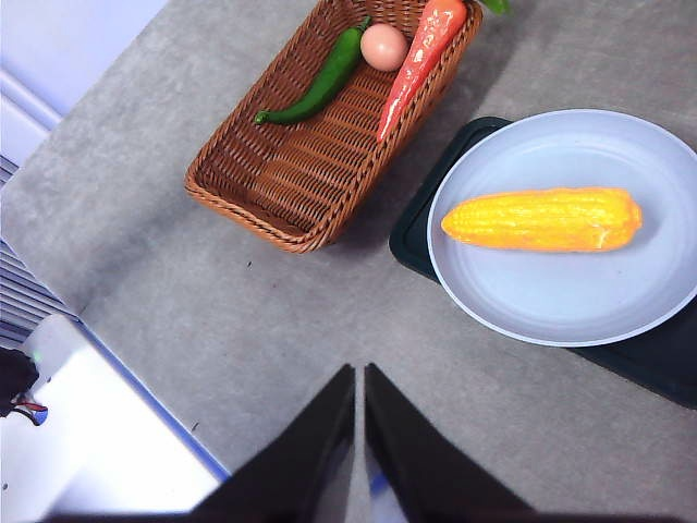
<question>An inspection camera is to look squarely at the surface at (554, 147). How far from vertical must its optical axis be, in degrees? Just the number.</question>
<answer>33</answer>
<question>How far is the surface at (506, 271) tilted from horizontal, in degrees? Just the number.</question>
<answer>2</answer>
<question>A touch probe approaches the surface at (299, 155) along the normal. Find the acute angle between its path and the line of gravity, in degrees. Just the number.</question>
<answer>3</answer>
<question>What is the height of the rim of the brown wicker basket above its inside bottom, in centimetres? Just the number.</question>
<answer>5.2</answer>
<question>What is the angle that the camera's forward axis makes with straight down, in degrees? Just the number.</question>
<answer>35</answer>
